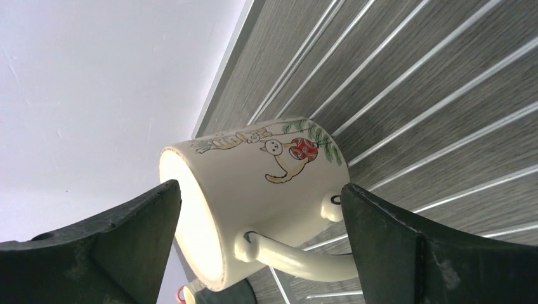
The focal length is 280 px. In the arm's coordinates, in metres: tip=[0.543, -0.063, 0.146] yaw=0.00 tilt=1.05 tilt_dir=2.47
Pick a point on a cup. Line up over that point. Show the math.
Cup: pixel (260, 173)
Going straight down, the gripper lands at: (329, 167)
Offset right in the picture ≈ -0.012 m
Offset up in the picture ≈ 0.002 m
Picture right, in the arm's axes = (cos(yaw), sin(yaw)) = (cos(0.00), sin(0.00)) = (1.000, 0.000)
Picture up, in the arm's axes = (-sin(yaw), cos(yaw)) = (0.000, 1.000)
Move = offset right × picture right + offset up × picture up = -0.012 × (1.000, 0.000) + 0.002 × (0.000, 1.000) = (-0.012, 0.002) m
New position = tip + move = (0.543, -0.063) + (-0.012, 0.002) = (0.531, -0.061) m
Length of the move = √((-0.012)² + 0.002²) = 0.012 m
Lined up before the move (within 0.02 m)? 0.012 < 0.02, so yes
